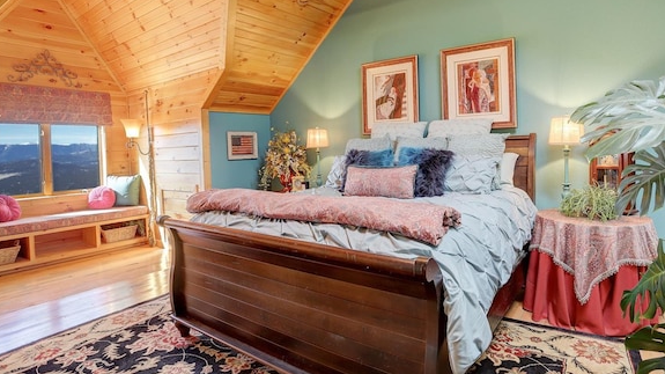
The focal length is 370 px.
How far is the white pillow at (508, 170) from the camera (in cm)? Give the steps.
Edge pixels: (511, 152), (505, 184)
True size ≈ 27.2 cm
Apparent size = √((511 - 505)² + (184 - 152)²) = 33 px
Depth = focal length × true size / apparent size = 370 × 27.2 / 33 = 305.0 cm
